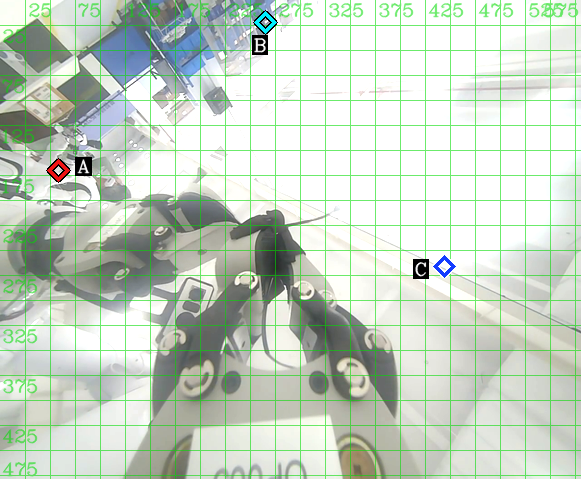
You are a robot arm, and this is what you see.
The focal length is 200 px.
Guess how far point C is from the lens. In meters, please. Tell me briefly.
I'd estimate 2.92 m.
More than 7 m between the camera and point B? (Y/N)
N.
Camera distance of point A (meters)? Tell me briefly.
Roughly 1.48 m.
